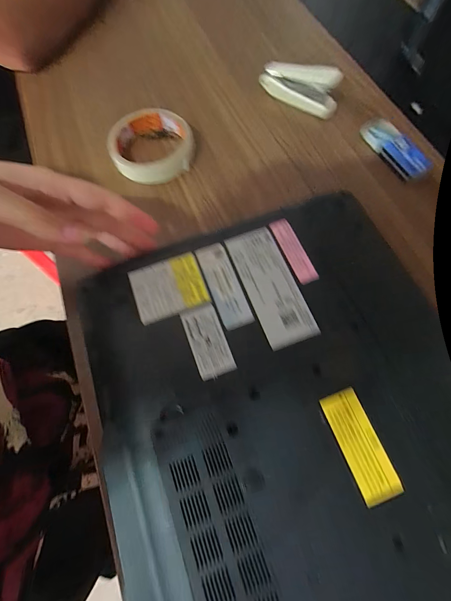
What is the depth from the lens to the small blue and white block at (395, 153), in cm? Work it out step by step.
Edge pixels: (367, 122), (423, 176)
Actual span parallel to the image plane ~ 8.5 cm
Span in pixels = sqrt((423 - 367)**2 + (176 - 122)**2) = 78 px
Focal length ~ 280 px
Distance = focal length * actual span / span in pixels = 280 * 8.5 / 78 = 30.5 cm
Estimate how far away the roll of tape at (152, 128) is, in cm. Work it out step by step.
Edge pixels: (106, 147), (195, 147)
Actual span parallel to the image plane ~ 9.8 cm
Span in pixels = 195 - 106 = 89 px
Distance = focal length * actual span / span in pixels = 280 * 9.8 / 89 = 30.8 cm
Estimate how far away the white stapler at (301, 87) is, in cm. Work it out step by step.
Edge pixels: (259, 82), (334, 99)
Actual span parallel to the image plane ~ 9.0 cm
Span in pixels = sqrt((334 - 259)**2 + (99 - 82)**2) = 77 px
Distance = focal length * actual span / span in pixels = 280 * 9.0 / 77 = 32.7 cm
